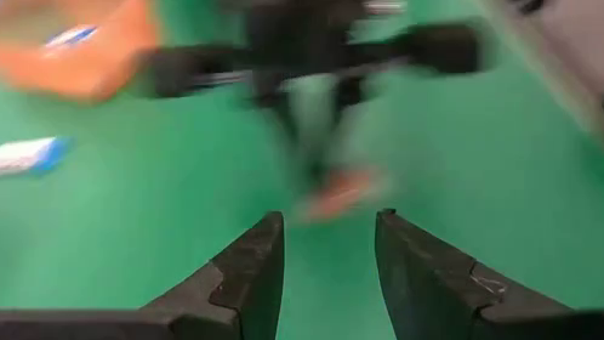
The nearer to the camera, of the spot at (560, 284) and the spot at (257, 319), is the spot at (257, 319).
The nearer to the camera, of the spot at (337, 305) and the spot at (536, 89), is the spot at (337, 305).
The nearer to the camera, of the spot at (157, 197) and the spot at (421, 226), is the spot at (421, 226).
